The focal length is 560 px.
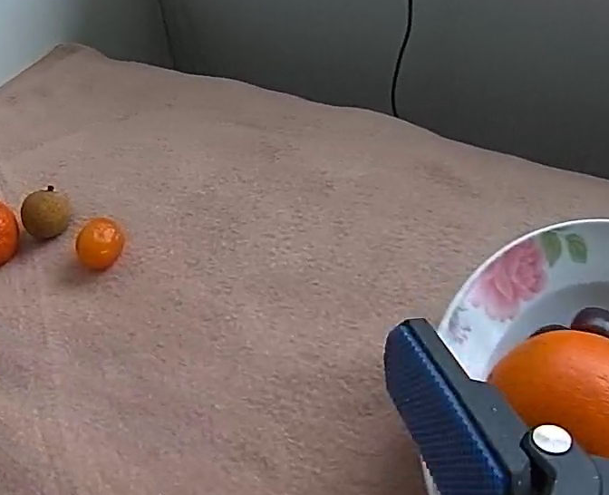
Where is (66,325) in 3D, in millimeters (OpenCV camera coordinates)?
(-114, 41, 254)

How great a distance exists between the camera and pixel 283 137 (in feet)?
1.098

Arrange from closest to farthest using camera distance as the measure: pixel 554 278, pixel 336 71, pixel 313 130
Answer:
pixel 554 278, pixel 313 130, pixel 336 71

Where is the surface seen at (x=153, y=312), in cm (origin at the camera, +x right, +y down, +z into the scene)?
(-7.1, 3.2, 25.8)

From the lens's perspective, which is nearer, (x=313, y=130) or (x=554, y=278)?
(x=554, y=278)

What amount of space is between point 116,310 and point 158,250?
0.132ft

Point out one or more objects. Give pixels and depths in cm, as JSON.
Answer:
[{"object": "brown round fruit", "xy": [46, 213], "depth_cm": 28.0}, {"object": "small mandarin", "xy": [101, 243], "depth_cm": 26.6}]

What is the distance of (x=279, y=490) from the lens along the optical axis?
0.201 meters

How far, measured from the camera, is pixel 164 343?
0.809 ft

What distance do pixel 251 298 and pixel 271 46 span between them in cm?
32.9

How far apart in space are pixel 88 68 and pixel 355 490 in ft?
1.215

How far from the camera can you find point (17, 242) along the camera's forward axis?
11.05 inches

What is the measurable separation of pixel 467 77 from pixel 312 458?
13.43 inches

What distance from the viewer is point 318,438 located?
216mm

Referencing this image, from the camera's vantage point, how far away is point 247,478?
0.204 metres

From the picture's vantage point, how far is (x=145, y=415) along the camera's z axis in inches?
8.74

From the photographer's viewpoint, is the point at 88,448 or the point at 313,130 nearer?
the point at 88,448

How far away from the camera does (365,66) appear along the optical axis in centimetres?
47.4
